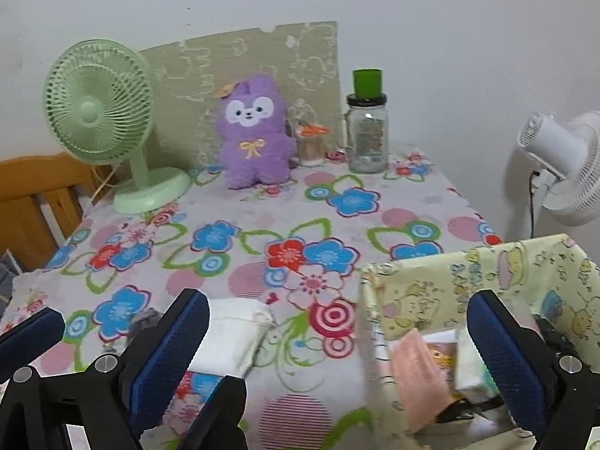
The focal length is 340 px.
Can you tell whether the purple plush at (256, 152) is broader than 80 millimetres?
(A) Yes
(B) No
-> (A)
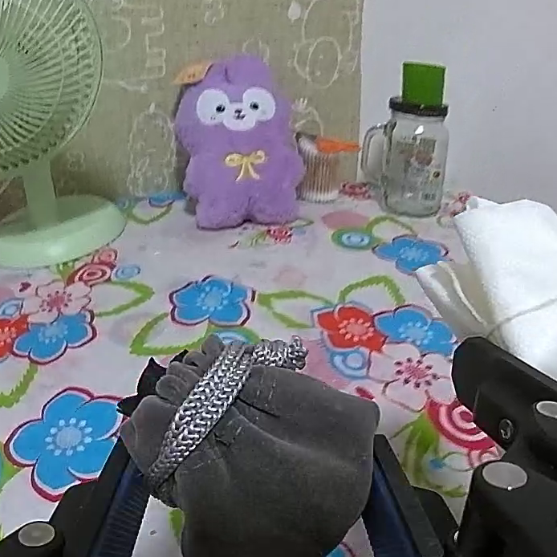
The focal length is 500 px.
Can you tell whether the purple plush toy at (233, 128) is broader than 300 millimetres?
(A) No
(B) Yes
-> (A)
